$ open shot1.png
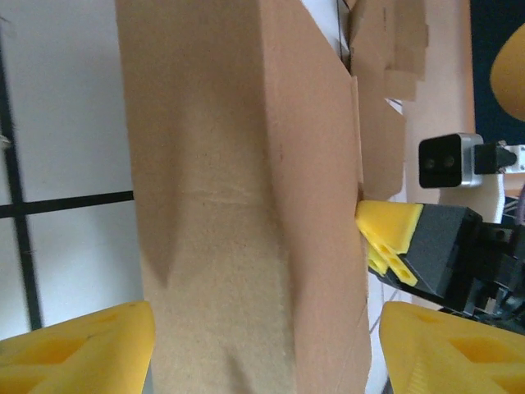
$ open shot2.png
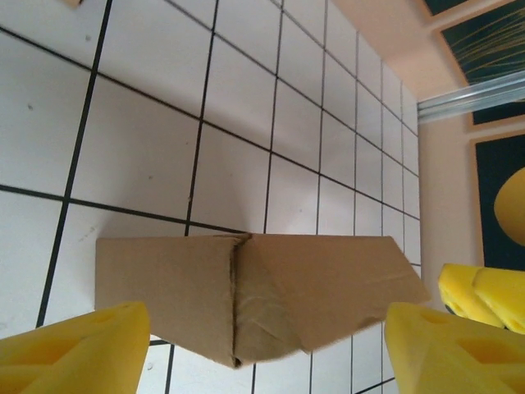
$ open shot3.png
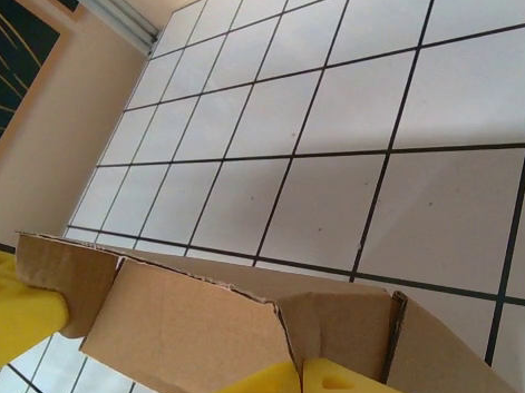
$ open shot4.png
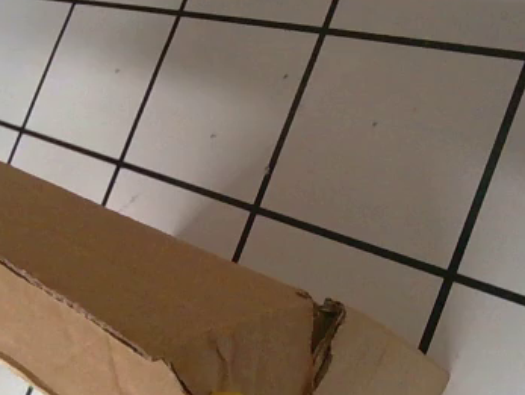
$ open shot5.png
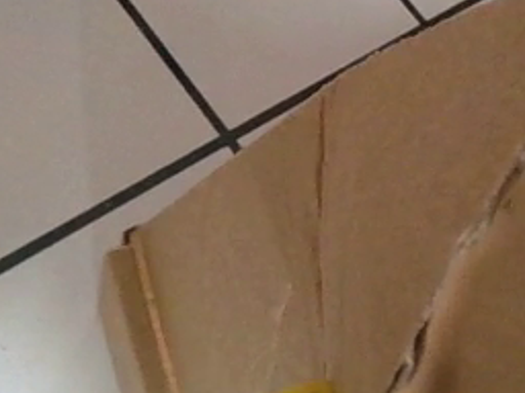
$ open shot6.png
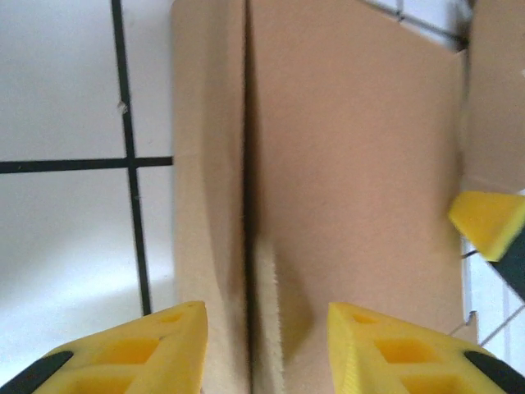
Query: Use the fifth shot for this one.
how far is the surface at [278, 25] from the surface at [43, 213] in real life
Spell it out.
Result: eleven centimetres
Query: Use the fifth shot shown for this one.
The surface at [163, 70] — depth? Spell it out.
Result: twenty-seven centimetres
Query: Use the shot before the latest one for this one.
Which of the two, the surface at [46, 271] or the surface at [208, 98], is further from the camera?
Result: the surface at [208, 98]
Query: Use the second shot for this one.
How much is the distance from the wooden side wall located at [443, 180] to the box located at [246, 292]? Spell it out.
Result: seventy-five centimetres
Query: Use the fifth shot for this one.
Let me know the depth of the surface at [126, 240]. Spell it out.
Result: twenty-four centimetres
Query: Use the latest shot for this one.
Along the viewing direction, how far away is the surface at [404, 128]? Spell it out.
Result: fourteen centimetres
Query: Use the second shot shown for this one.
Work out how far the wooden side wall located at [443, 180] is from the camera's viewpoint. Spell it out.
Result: seventy-four centimetres
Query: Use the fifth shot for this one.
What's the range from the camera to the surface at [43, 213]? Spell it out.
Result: twenty-three centimetres
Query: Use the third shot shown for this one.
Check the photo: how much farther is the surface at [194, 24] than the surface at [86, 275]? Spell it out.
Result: fifty centimetres
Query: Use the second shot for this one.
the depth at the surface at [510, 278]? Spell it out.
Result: eighteen centimetres
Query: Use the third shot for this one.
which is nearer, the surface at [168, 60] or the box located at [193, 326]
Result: the box located at [193, 326]
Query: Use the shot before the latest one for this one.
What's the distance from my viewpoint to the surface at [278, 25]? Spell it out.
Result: twenty-nine centimetres
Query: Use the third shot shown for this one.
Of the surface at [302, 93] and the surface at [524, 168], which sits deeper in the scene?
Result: the surface at [302, 93]
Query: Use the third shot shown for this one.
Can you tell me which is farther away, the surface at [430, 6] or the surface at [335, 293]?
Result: the surface at [430, 6]
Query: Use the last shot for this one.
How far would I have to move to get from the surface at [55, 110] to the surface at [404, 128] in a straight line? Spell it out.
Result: fourteen centimetres
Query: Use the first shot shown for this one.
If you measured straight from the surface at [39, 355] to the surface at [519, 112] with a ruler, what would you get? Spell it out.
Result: sixty-eight centimetres
